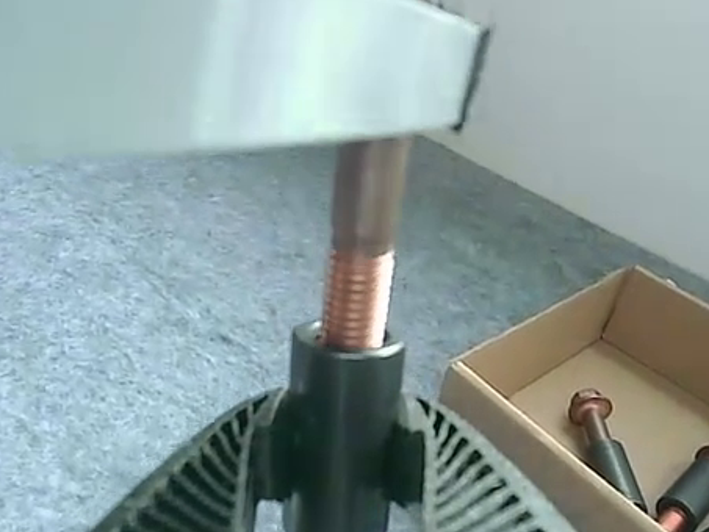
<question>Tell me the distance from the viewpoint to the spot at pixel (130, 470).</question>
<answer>11.3 inches</answer>
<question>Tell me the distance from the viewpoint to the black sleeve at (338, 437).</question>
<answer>4.3 inches</answer>
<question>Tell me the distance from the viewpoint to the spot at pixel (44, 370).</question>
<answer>12.8 inches</answer>
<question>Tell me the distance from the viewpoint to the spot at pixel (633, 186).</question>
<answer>19.2 inches</answer>
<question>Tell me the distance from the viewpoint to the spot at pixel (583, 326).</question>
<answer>14.5 inches</answer>
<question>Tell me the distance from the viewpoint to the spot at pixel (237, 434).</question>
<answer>4.3 inches</answer>
